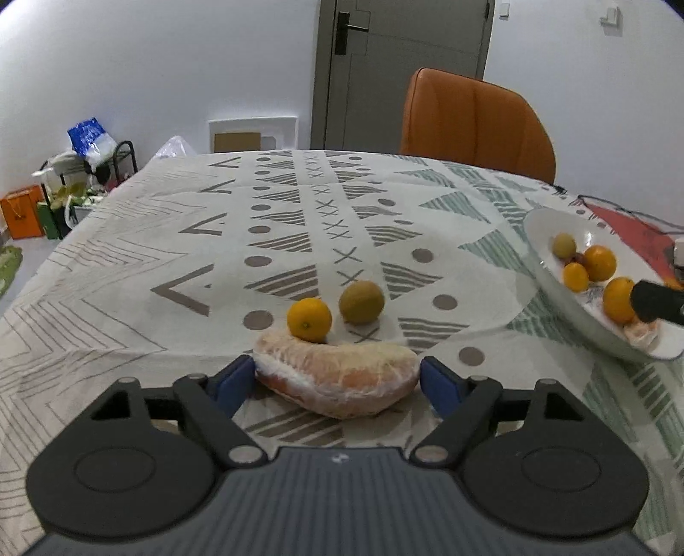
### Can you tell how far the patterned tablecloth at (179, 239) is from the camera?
23.7 cm

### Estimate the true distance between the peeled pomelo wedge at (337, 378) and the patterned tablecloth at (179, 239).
18.3 cm

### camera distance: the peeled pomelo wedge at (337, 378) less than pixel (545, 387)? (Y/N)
N

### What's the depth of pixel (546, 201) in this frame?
38.3 cm

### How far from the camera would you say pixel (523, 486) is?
4.4 cm

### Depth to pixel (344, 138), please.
151.4 cm

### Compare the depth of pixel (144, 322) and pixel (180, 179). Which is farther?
Pixel (180, 179)

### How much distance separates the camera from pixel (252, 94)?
130.8 cm

